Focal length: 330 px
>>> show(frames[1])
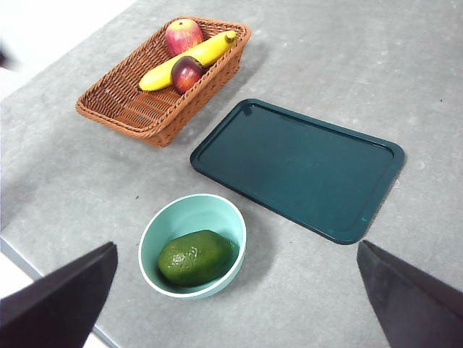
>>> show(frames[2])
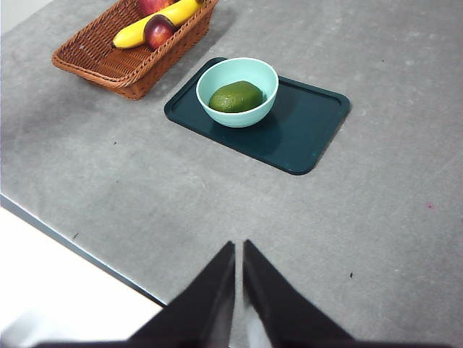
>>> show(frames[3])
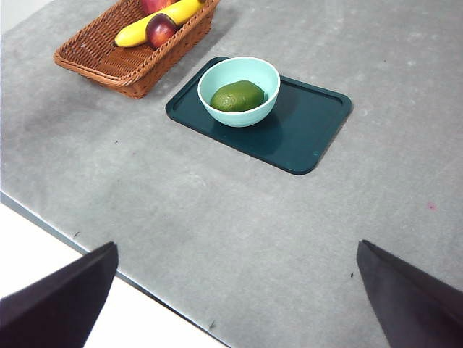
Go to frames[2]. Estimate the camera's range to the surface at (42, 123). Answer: About 0.566 meters.
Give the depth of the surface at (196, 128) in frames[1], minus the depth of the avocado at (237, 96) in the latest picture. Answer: 0.071 meters.
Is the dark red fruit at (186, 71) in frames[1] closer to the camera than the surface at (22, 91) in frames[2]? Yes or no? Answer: Yes.
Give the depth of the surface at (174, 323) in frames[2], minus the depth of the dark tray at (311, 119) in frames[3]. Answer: -0.421 meters.
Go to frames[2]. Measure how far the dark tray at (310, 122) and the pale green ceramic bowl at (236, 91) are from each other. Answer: About 0.120 meters.
